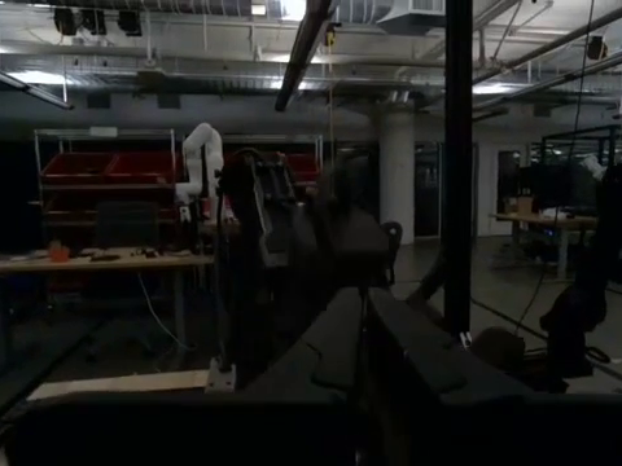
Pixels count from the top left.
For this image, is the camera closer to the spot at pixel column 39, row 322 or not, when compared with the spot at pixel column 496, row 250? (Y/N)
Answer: Y
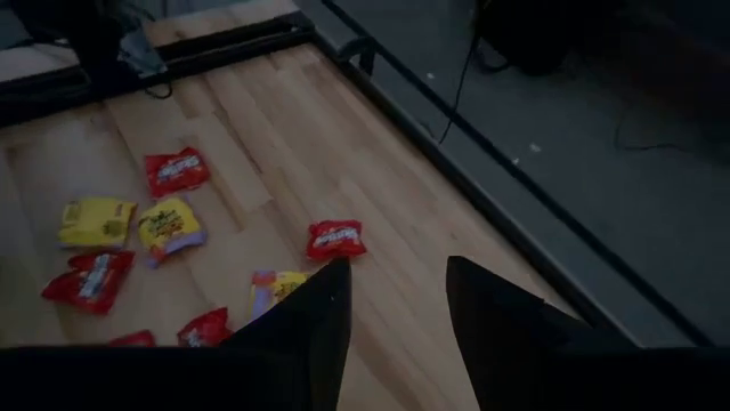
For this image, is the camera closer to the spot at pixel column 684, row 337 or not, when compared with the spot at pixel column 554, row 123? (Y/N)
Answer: Y
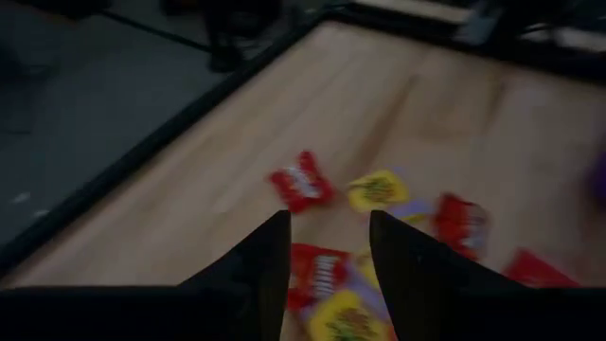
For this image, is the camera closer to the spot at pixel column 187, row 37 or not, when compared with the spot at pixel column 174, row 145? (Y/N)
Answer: N
